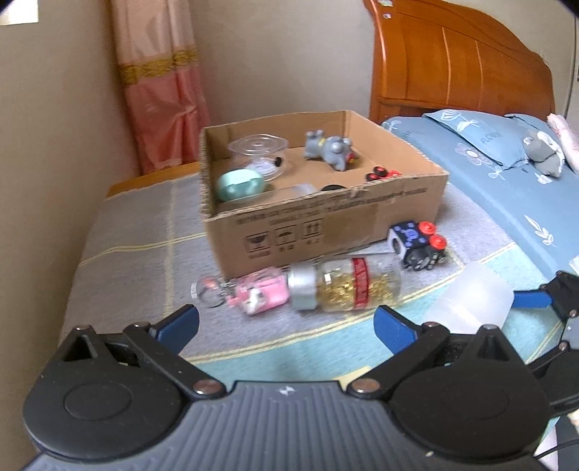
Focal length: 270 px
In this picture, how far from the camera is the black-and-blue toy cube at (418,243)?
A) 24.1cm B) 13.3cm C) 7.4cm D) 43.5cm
A)
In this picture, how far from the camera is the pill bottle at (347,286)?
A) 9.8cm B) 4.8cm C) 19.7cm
C)
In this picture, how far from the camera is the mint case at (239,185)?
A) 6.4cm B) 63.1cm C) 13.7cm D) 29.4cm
D)
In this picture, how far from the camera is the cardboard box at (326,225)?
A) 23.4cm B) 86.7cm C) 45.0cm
A)
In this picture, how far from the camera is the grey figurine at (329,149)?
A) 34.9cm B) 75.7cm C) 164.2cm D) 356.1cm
A)
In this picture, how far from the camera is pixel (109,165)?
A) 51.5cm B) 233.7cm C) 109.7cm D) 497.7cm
A)
